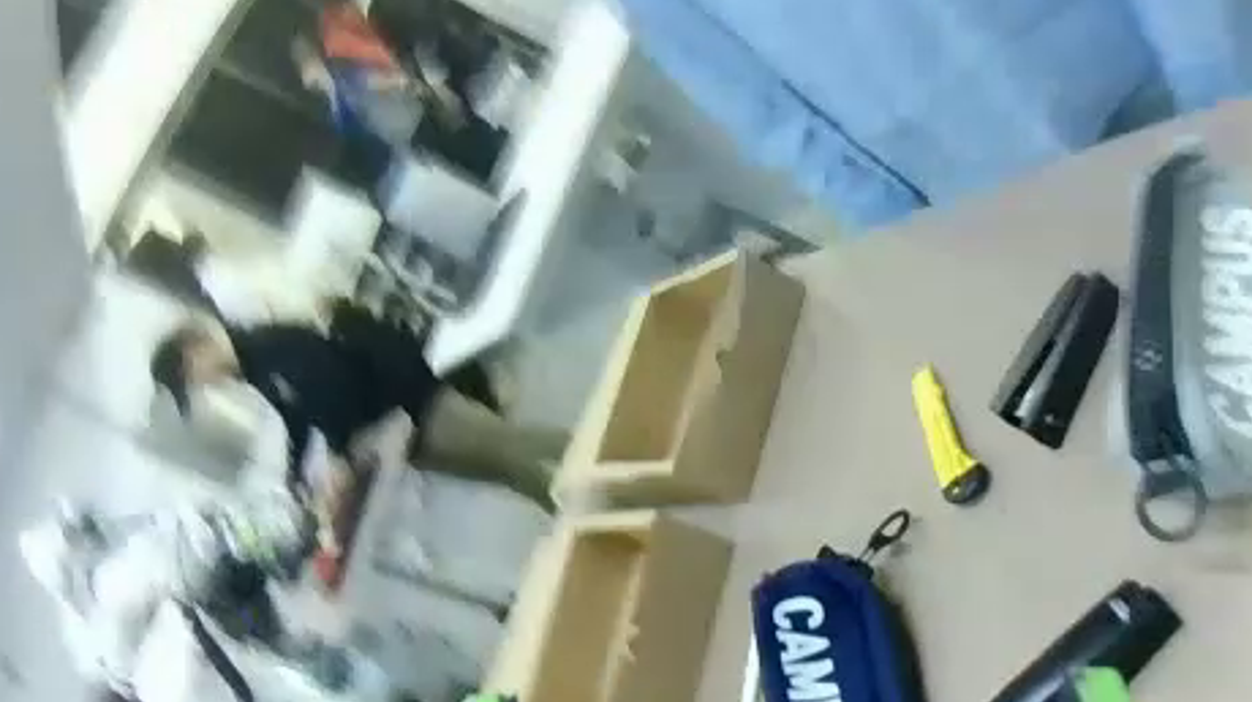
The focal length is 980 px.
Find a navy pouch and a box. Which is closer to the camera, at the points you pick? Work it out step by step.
Navy pouch: pixel (836, 665), depth ≈ 66.9 cm
Box: pixel (662, 374), depth ≈ 110.3 cm
Comparison: 66.9 < 110.3
Closer: navy pouch
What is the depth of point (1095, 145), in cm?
71.7
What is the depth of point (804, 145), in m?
0.933
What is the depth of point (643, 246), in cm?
320.2
